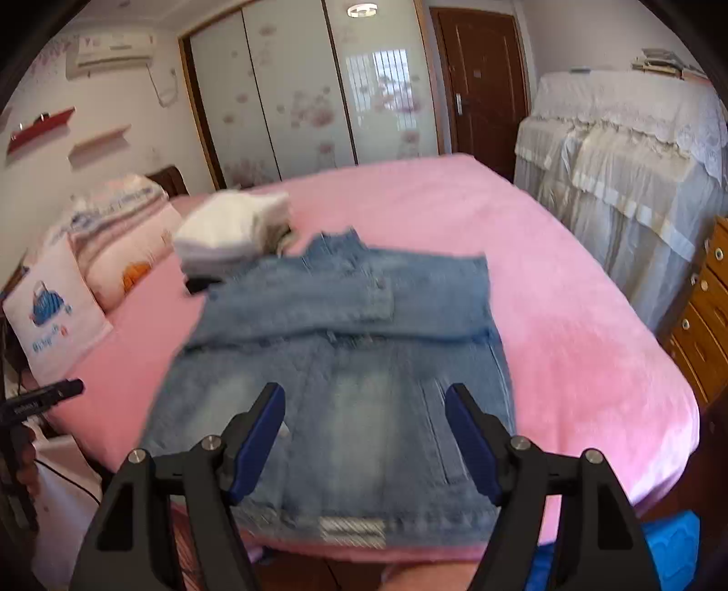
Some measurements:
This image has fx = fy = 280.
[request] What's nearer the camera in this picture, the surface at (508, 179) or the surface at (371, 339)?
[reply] The surface at (371, 339).
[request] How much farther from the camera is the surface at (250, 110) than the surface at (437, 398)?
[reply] 143 centimeters.
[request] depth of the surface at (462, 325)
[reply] 38 centimeters.
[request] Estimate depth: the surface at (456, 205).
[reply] 75 centimeters.
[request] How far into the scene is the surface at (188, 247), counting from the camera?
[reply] 57 centimeters.
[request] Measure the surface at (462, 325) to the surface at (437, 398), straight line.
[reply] 12 centimeters.
